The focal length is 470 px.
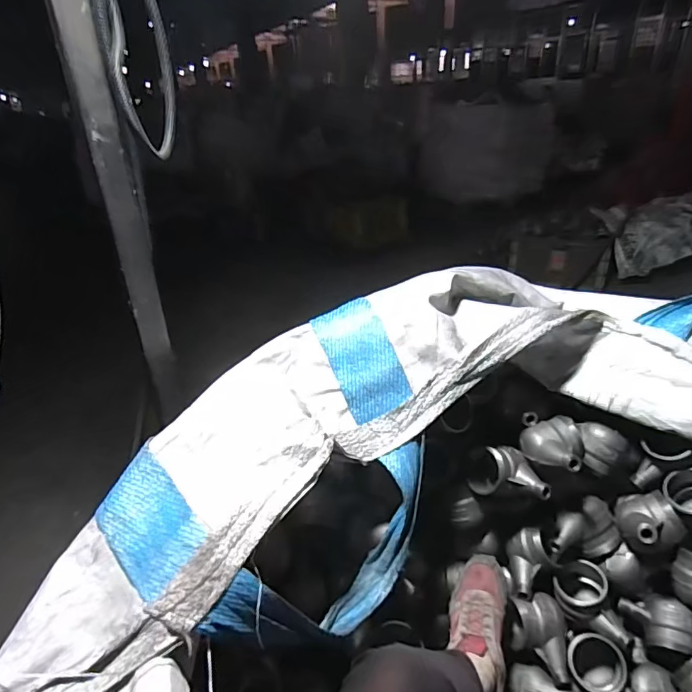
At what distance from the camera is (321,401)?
0.694 m

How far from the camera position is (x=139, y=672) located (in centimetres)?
49.1

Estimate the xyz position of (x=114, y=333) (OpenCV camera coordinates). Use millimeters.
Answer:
(-862, -48, 1761)

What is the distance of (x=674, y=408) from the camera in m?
0.705

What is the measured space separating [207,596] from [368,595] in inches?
9.86

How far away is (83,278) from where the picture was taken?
1.613m

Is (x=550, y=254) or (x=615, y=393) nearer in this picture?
(x=615, y=393)

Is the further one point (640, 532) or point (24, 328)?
point (24, 328)

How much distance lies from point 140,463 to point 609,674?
794 millimetres

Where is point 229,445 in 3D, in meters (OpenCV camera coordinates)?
(-0.149, 0.127, 0.605)

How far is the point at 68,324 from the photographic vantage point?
64.74 inches

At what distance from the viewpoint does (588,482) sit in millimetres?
809

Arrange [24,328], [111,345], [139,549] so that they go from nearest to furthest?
[139,549] < [24,328] < [111,345]

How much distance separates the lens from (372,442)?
0.681 meters

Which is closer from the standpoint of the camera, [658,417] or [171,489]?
[171,489]

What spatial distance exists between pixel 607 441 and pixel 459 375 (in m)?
0.315

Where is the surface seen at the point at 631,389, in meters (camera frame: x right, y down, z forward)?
(0.456, 0.069, 0.754)

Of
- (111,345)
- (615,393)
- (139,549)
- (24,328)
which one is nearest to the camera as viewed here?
(139,549)

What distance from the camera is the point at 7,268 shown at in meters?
1.427

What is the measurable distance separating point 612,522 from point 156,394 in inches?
31.64

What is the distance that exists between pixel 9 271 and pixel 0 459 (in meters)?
0.615

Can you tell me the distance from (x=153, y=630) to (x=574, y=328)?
0.766 metres

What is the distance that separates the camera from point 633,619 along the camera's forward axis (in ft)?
2.577
